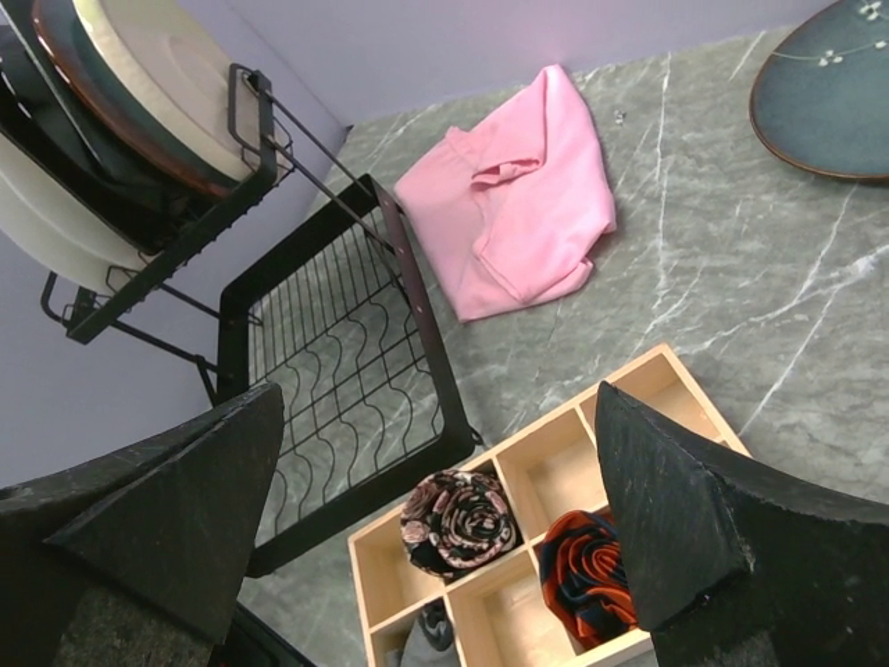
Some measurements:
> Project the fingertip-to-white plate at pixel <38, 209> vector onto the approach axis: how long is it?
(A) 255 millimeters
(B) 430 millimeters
A
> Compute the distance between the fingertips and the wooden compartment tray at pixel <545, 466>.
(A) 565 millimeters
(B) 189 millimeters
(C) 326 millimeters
C
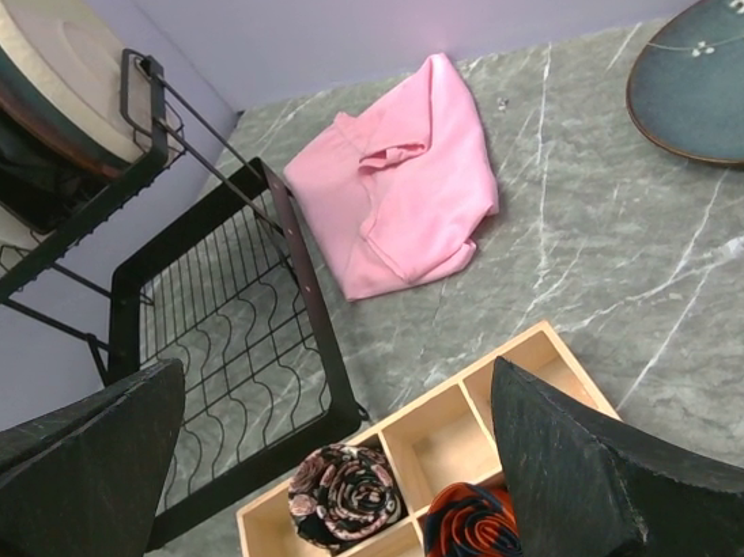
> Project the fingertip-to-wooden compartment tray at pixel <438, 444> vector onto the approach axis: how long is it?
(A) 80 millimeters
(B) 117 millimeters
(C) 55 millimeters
B
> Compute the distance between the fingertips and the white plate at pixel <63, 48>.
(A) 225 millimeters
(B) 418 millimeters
B
